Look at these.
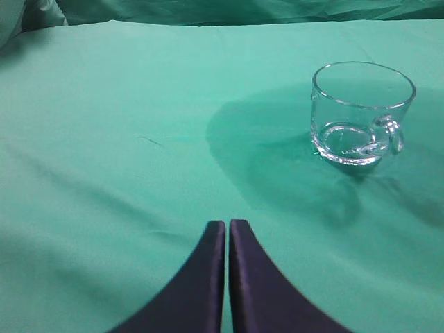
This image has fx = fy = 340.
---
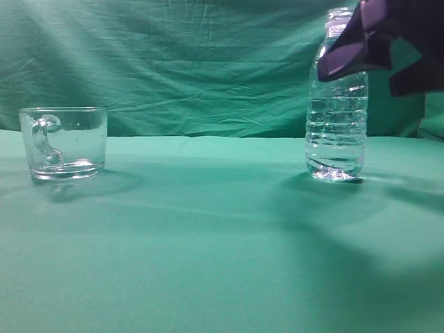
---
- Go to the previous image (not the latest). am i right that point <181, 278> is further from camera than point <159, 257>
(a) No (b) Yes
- a
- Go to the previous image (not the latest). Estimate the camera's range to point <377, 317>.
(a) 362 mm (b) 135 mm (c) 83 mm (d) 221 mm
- d
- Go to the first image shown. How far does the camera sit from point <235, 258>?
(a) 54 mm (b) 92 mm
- b
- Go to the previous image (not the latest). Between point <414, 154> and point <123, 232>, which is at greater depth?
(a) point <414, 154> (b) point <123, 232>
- a
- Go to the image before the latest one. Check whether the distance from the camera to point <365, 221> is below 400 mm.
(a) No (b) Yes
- b
